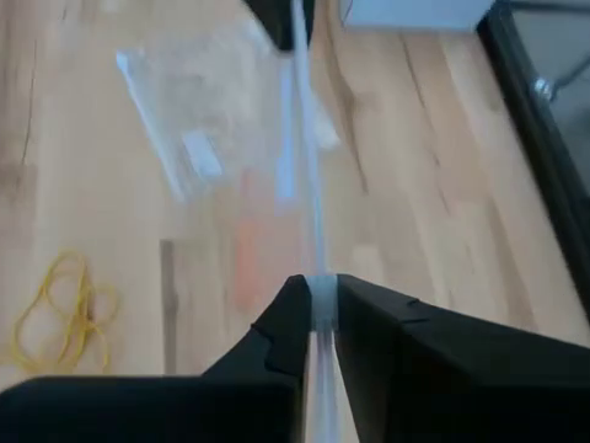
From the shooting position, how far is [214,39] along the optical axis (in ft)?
1.25

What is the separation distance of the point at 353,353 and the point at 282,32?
9.4 centimetres

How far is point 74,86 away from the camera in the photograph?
0.33 meters

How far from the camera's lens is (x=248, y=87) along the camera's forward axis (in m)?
0.37

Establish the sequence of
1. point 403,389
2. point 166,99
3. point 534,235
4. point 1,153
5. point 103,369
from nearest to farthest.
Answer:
1. point 403,389
2. point 103,369
3. point 1,153
4. point 166,99
5. point 534,235

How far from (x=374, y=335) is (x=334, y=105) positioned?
0.34 m

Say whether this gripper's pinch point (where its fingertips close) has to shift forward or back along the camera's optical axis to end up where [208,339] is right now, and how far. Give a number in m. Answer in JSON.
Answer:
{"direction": "forward", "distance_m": 0.174}

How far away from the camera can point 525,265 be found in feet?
1.20

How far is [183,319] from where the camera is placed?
0.932 ft

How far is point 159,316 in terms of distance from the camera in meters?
0.28

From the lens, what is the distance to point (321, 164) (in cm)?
35.6

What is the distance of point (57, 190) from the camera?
0.30 metres

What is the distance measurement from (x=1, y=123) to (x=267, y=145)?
0.22 metres

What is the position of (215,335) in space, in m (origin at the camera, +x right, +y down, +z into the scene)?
(-0.058, 0.082, 0.285)

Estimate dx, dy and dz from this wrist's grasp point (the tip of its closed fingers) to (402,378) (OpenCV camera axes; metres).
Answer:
(0.011, 0.005, -0.047)

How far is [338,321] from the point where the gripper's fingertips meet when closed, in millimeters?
18

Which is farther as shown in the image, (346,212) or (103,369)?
(346,212)

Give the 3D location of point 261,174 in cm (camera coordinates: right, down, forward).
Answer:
(-2.9, -4.0, 34.0)

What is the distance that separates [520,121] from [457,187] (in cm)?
11.5

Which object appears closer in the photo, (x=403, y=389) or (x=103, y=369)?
(x=403, y=389)

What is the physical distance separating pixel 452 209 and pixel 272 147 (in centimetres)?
17.4

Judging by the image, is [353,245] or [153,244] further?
[353,245]

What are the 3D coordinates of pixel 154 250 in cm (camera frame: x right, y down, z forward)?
(-10.7, 2.2, 29.7)

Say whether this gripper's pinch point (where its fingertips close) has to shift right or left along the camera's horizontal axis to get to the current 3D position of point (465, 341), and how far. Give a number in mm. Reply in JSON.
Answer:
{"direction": "right", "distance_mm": 19}

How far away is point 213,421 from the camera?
0.04 meters

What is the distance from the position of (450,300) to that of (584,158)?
1.49 m

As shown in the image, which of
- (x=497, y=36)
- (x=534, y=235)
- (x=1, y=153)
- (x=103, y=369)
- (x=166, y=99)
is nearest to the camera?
(x=103, y=369)
